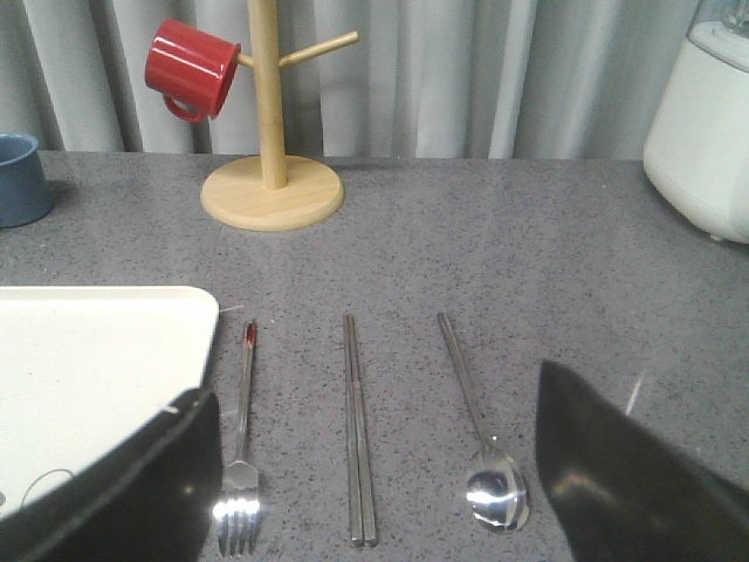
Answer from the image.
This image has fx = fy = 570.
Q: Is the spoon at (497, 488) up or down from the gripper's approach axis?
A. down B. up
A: A. down
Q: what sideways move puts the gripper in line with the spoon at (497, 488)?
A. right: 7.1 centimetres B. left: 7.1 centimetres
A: A. right: 7.1 centimetres
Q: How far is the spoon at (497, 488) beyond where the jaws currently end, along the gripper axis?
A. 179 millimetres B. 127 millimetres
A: A. 179 millimetres
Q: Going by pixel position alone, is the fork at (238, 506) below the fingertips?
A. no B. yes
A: B. yes
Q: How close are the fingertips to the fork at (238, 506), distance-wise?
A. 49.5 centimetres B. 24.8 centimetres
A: B. 24.8 centimetres
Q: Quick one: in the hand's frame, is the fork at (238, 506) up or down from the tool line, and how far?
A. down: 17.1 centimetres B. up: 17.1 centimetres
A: A. down: 17.1 centimetres
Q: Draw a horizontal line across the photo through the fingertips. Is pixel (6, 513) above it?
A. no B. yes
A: A. no
